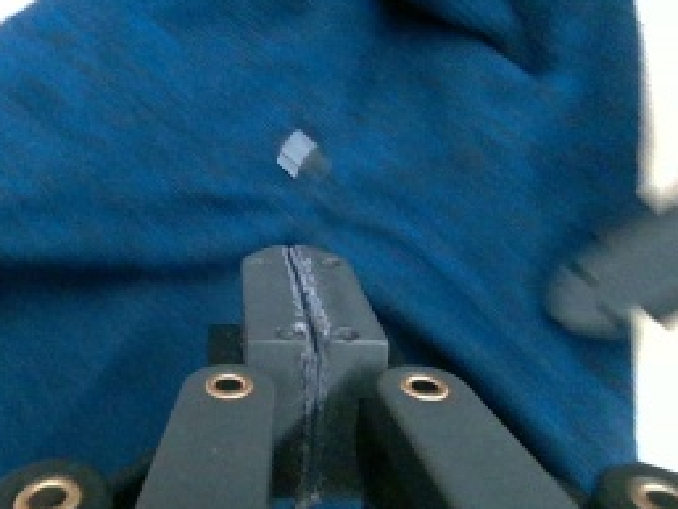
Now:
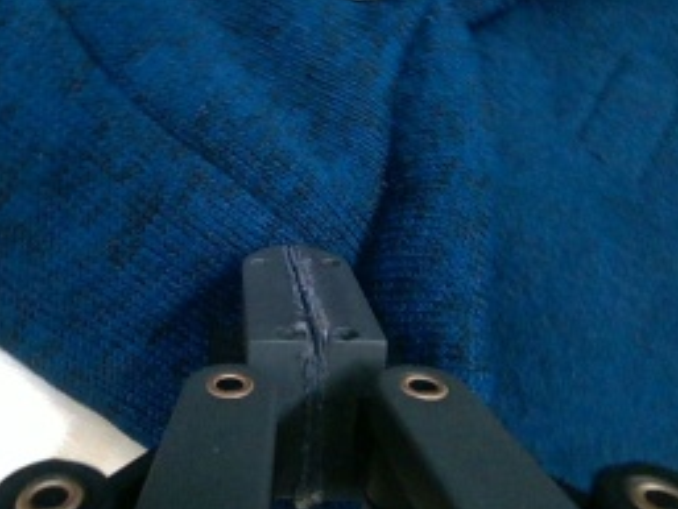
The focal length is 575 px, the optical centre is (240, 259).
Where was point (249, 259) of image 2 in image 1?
on the gripper
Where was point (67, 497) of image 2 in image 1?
on the gripper
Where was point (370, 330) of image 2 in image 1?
on the gripper
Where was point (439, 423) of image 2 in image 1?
on the gripper
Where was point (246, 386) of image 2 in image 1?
on the gripper
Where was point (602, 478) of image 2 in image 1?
on the gripper
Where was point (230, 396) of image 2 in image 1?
on the gripper
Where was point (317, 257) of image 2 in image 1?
on the gripper
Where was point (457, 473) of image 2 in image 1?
on the gripper
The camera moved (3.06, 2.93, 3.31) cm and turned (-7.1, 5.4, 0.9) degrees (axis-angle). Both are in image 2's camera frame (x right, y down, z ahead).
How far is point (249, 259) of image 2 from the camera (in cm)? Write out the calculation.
In image 1: it moves with the camera, so can't triangulate
Estimated depth ≈ 9.6 cm
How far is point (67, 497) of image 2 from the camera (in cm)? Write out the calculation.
In image 1: it moves with the camera, so can't triangulate
Estimated depth ≈ 5.9 cm
